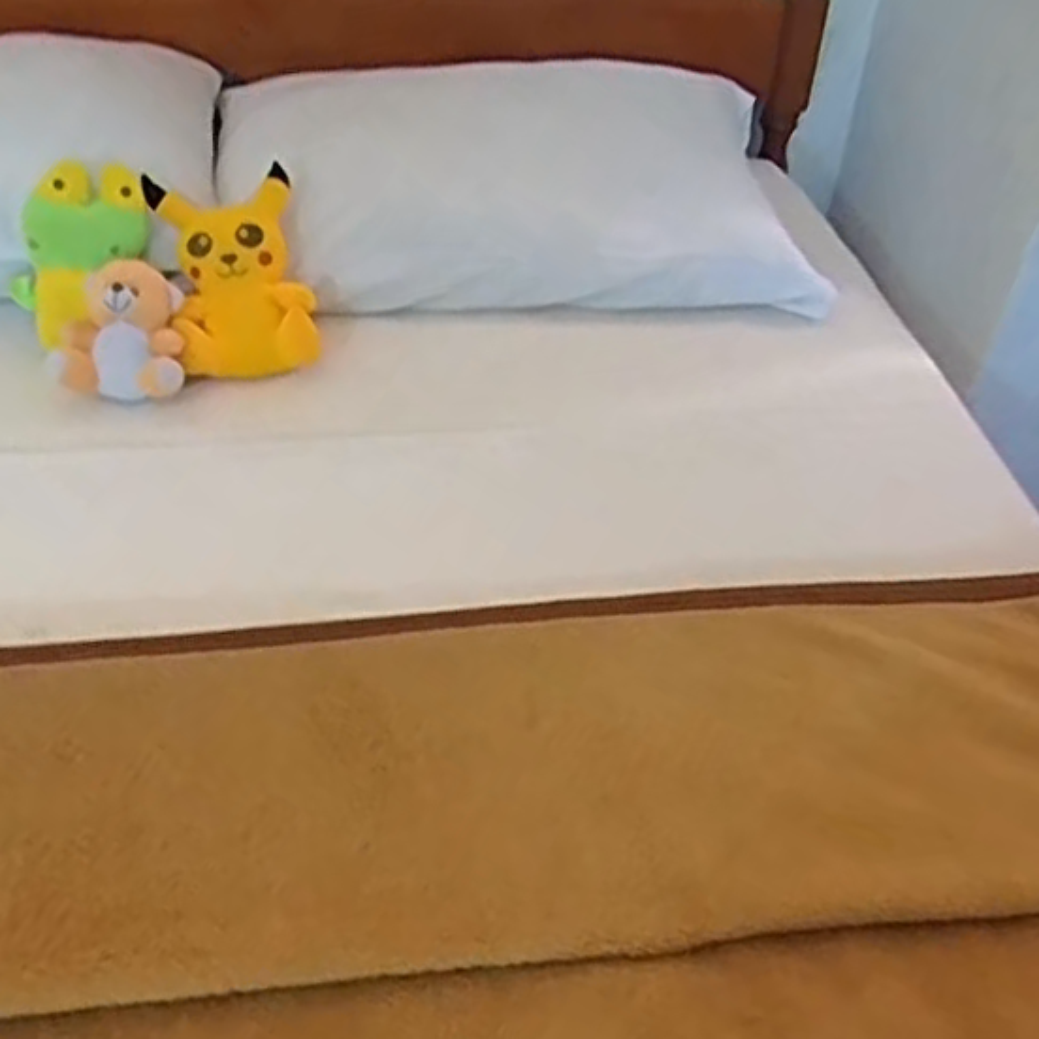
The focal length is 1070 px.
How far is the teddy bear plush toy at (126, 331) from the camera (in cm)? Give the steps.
Endpoints: (118, 259), (118, 401)
True span: about 12.7 cm
Span in the image = 401 - 259 = 142 px
Distance = focal length * true span / span in the image = 1070 * 12.7 / 142 = 95.7 cm
